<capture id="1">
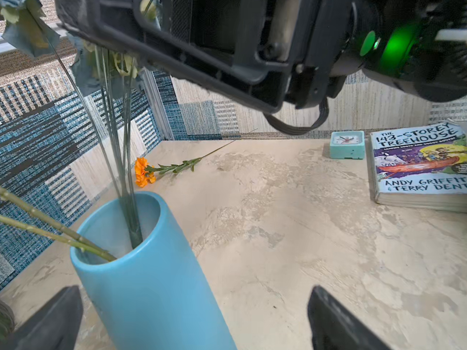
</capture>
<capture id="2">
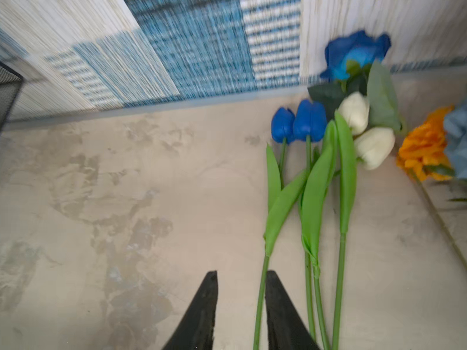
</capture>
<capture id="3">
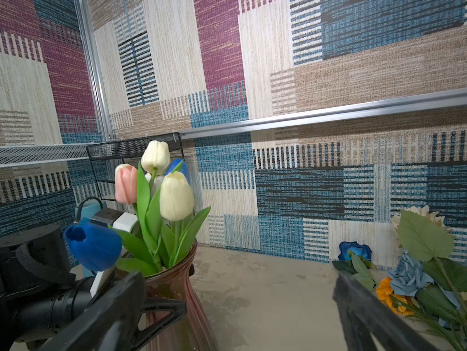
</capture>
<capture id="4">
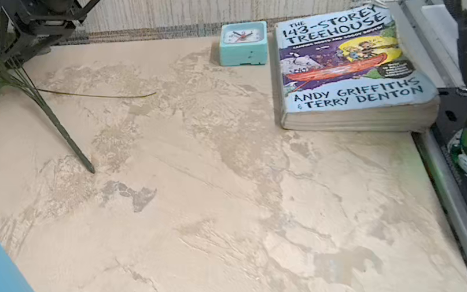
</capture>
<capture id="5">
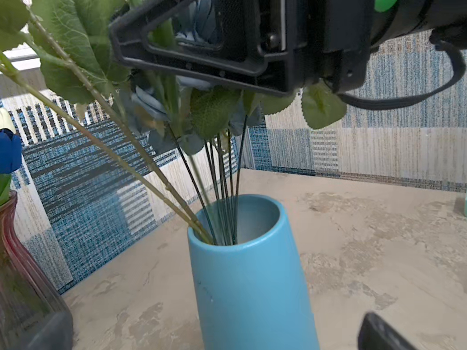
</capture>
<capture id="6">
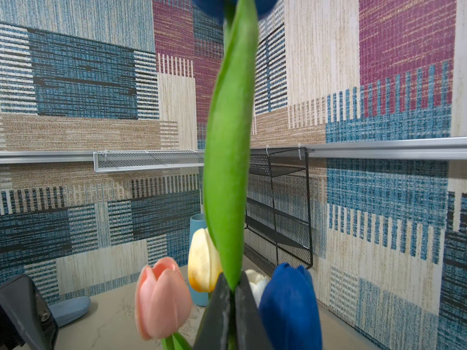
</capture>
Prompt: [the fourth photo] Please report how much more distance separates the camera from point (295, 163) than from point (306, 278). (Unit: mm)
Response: Taking point (306, 278) as the reference, point (295, 163) is farther away by 87 mm.

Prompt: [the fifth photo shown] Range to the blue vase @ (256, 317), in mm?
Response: The estimated depth of the blue vase @ (256, 317) from the camera is 191 mm.

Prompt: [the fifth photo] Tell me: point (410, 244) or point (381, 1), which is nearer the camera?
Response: Of point (410, 244) and point (381, 1), the one in front from the camera's view is point (381, 1).

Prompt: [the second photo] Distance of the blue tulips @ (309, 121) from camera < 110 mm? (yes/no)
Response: no

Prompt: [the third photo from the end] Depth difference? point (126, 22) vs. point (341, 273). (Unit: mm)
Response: Point (126, 22) sits deeper in the scene than point (341, 273), by 326 mm.

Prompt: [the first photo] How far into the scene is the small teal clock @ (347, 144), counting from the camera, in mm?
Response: From the lens, the small teal clock @ (347, 144) is about 546 mm away.

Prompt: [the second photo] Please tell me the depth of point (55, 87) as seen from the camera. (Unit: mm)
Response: From the lens, point (55, 87) is about 389 mm away.

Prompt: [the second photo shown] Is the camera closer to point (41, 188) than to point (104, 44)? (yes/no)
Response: no

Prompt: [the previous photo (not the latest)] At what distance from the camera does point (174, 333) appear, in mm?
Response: From the look of it, point (174, 333) is 414 mm from the camera.

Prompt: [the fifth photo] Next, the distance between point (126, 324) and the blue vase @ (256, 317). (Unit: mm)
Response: As the crow flies, point (126, 324) to the blue vase @ (256, 317) is 328 mm.

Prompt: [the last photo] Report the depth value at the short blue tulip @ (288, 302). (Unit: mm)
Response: From the lens, the short blue tulip @ (288, 302) is about 95 mm away.

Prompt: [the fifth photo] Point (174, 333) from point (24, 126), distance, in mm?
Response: Between point (174, 333) and point (24, 126), the distance is 405 mm.

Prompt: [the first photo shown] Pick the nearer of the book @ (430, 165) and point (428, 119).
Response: Between the book @ (430, 165) and point (428, 119), the lens is nearest to the book @ (430, 165).

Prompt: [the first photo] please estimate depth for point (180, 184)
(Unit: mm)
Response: The depth at point (180, 184) is 589 mm.

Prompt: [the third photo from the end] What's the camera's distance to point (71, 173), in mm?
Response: Point (71, 173) appears at a camera distance of 421 mm.

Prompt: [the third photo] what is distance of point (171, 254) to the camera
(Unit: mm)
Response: The camera's distance to point (171, 254) comes out to 238 mm.

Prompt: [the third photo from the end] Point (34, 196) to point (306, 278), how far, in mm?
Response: The 3D distance between point (34, 196) and point (306, 278) comes to 273 mm.

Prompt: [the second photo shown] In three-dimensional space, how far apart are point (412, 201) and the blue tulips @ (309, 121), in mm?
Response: The real-world distance between point (412, 201) and the blue tulips @ (309, 121) is approximately 128 mm.

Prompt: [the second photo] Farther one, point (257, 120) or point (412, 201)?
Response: Of point (257, 120) and point (412, 201), the more distant from the viewpoint is point (257, 120).

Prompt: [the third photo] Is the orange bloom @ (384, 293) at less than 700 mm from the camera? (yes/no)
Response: yes

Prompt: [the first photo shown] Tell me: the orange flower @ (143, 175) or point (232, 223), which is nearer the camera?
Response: Checking the orange flower @ (143, 175) against point (232, 223), the one with less depth is point (232, 223).

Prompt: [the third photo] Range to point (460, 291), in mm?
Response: Seen from the camera, point (460, 291) lies at a depth of 301 mm.

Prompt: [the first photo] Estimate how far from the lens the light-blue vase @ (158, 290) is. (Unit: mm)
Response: Looking through the camera, the light-blue vase @ (158, 290) is about 152 mm away.

